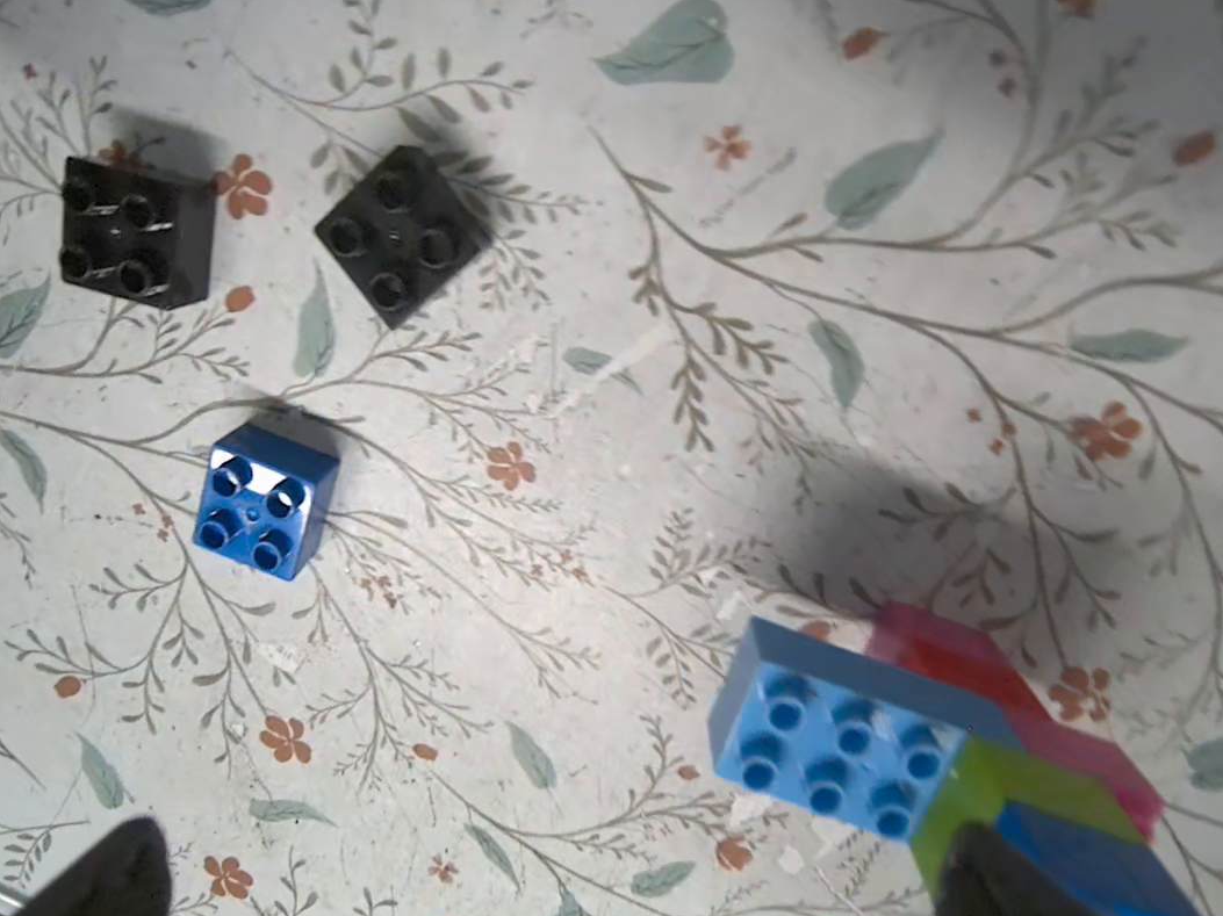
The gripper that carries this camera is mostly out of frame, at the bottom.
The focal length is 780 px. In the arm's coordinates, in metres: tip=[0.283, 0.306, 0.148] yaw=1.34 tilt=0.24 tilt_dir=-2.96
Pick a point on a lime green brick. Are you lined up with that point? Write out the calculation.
Lime green brick: at (1000, 774)
Spot straight below the gripper: (613, 484)
Offset right in the image ≈ 0.085 m
Offset up in the image ≈ -0.034 m
Image right, in the arm's axes = (cos(yaw), sin(yaw)) = (cos(1.34), sin(1.34)) = (0.229, 0.973)
Image up, in the arm's axes = (-sin(yaw), cos(yaw)) = (-0.973, 0.229)
Move = offset right × image right + offset up × image up = 0.085 × (0.229, 0.973) + (-0.034) × (-0.973, 0.229) = (0.053, 0.075) m
New position = tip + move = (0.283, 0.306) + (0.053, 0.075) = (0.336, 0.381) m
Length of the move = √(0.053² + 0.075²) = 0.092 m
Lined up (within 0.02 m)? 0.092 ≥ 0.02, so no
